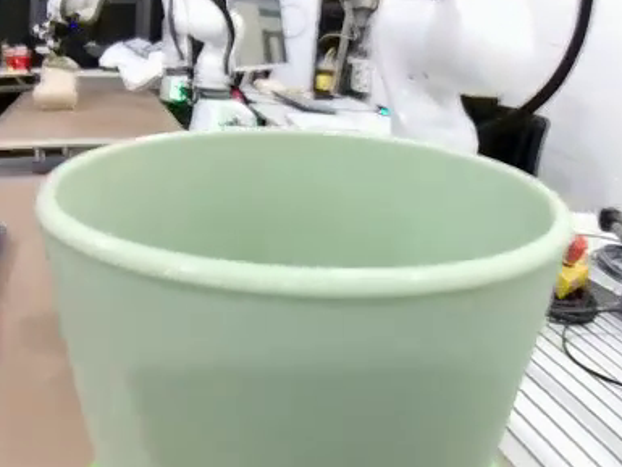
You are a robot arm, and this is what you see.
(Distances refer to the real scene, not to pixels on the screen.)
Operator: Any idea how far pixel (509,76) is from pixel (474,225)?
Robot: ~56.6 cm.
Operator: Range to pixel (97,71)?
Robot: ~365.9 cm.
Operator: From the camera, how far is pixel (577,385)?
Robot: ~63.4 cm.
